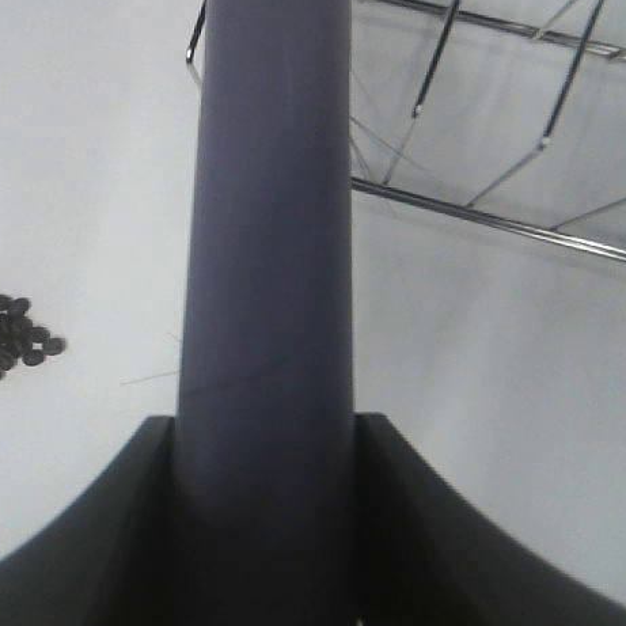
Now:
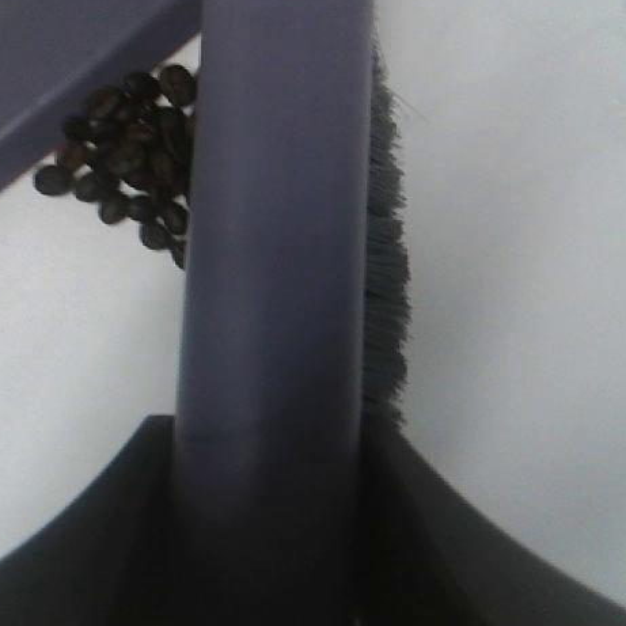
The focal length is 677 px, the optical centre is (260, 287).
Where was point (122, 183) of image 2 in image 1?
out of view
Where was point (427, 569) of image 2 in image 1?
on the gripper
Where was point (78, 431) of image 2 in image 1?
out of view
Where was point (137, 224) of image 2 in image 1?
out of view
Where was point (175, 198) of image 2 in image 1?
out of view
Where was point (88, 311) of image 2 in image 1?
out of view
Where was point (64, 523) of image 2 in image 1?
on the gripper
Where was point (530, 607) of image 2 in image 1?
on the gripper
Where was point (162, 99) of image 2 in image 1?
out of view
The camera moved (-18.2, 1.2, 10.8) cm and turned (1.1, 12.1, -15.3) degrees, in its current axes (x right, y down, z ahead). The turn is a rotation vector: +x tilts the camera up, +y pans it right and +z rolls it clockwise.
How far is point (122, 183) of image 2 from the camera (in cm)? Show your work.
Match in image 1: out of view, so can't triangulate
Depth by eye ≈ 18.4 cm
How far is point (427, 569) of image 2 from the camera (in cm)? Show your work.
Match in image 1: it moves with the camera, so can't triangulate
Depth by eye ≈ 7.6 cm
